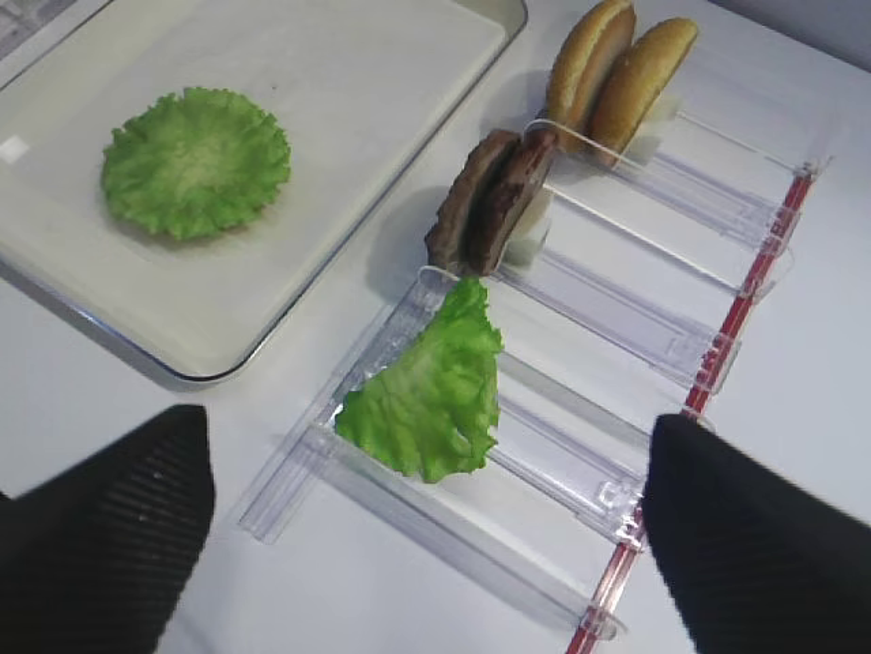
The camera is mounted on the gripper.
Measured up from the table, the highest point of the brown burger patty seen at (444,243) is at 9.5 cm.
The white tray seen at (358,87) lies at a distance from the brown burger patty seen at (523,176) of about 19.0 cm.
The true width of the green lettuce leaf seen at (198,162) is 11.5 cm.
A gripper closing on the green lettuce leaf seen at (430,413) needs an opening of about 6.5 cm.
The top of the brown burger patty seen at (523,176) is 9.2 cm above the table.
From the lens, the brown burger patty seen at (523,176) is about 34.0 cm away.
